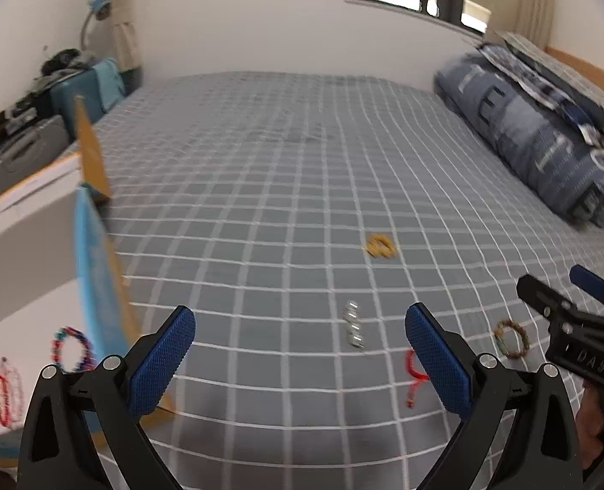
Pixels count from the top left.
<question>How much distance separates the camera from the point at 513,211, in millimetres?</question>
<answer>438 millimetres.</answer>
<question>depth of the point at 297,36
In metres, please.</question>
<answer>0.843 metres.</answer>
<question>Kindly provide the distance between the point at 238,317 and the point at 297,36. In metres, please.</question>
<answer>1.118 metres.</answer>
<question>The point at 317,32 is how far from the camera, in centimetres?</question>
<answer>82.8 centimetres.</answer>
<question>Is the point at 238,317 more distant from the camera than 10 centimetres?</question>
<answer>Yes.</answer>
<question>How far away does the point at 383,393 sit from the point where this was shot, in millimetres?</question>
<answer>204 millimetres.</answer>
